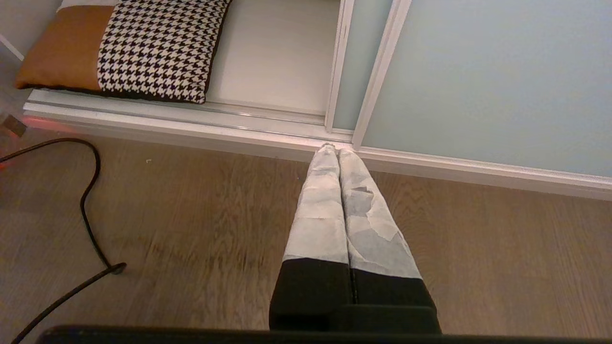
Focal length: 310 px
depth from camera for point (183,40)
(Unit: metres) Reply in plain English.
The distance between the lens and point (183,40) is 0.703 m.
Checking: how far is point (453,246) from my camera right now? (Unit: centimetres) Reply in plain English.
The distance between the lens and point (453,246) is 71.4 cm.
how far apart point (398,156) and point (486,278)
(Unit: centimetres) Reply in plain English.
Going straight from point (398,156) to point (486,278) covers 33.5 cm.
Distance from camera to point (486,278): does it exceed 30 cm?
yes
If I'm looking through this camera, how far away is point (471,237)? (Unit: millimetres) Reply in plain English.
Along the camera's viewing axis, point (471,237) is 726 mm out.
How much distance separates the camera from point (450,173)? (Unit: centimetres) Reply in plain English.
From where the picture was taken, point (450,173) is about 76.2 cm away.
